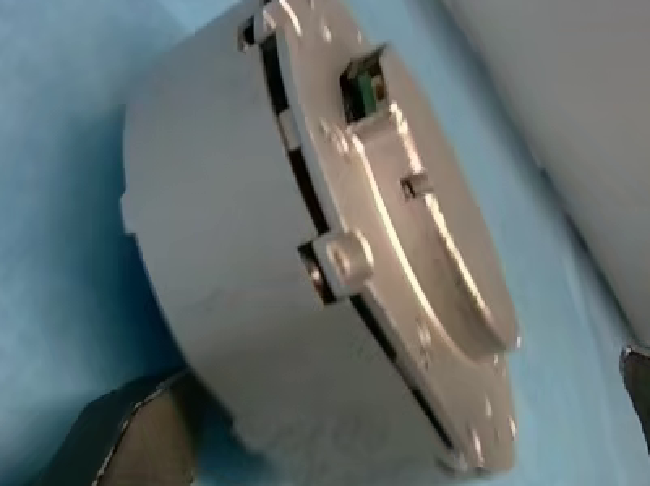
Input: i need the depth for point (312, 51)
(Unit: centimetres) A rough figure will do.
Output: Looks like 10 centimetres.
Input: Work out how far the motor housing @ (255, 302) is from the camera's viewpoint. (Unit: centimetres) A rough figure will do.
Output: Maybe 9 centimetres.
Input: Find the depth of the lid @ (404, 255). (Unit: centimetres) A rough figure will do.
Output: It's about 9 centimetres away.
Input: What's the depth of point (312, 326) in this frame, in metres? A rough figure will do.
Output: That's 0.09 metres.
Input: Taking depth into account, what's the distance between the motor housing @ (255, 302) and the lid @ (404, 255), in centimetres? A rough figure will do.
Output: It comes to 2 centimetres.
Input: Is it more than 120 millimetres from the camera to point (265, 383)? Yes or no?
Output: no
